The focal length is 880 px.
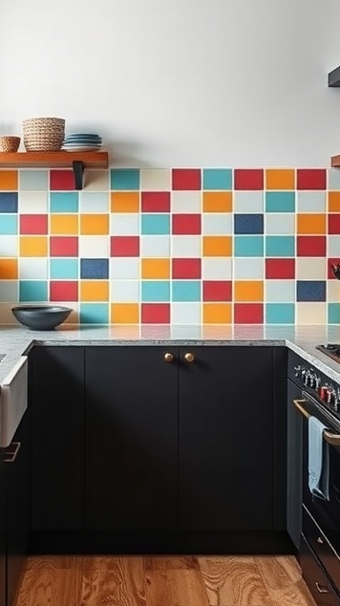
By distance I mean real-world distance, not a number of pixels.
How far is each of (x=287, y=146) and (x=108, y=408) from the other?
1443 mm

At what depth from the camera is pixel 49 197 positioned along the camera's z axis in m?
3.90

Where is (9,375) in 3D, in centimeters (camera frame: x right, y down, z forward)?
(-48, 21, 263)

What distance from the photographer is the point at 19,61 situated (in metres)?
3.84

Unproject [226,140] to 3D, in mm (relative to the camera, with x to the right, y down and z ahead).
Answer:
(253, -721, 3923)

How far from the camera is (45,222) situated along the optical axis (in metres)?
3.91

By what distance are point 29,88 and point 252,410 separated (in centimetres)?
171

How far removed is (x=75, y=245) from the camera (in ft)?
12.9

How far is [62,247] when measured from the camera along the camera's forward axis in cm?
392

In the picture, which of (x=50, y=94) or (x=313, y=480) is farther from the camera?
(x=50, y=94)

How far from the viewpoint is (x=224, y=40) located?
12.8 feet

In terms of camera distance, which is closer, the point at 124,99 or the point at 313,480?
the point at 313,480

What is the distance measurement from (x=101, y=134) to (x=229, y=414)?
1361 mm

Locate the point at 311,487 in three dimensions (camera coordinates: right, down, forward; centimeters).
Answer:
(46, 60, 293)

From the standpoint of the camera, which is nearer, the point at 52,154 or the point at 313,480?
the point at 313,480

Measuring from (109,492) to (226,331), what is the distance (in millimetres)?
829

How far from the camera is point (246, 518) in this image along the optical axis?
3.48 metres

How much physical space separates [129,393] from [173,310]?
640mm

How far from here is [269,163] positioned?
394 cm

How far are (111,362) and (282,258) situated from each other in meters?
1.01

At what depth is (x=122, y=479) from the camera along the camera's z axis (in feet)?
11.3
